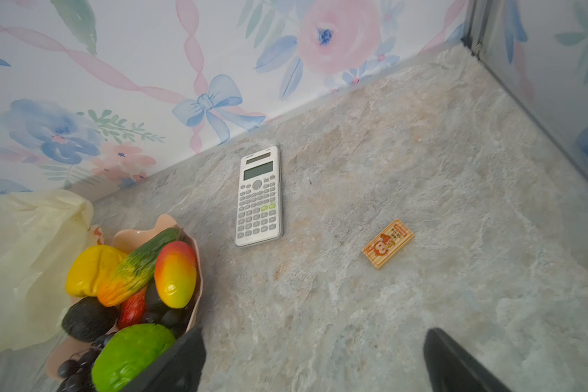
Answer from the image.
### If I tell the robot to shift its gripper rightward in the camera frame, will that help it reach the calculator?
No.

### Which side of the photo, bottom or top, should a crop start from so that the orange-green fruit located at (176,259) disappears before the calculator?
Bottom.

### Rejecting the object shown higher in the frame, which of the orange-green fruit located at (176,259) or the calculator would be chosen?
The orange-green fruit.

